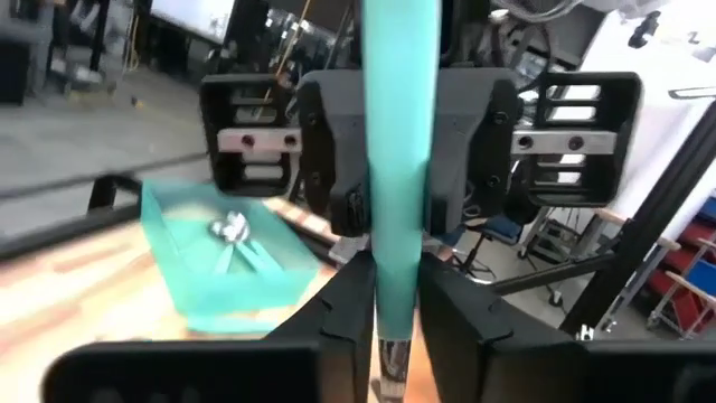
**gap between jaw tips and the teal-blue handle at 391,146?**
approx. 43 mm

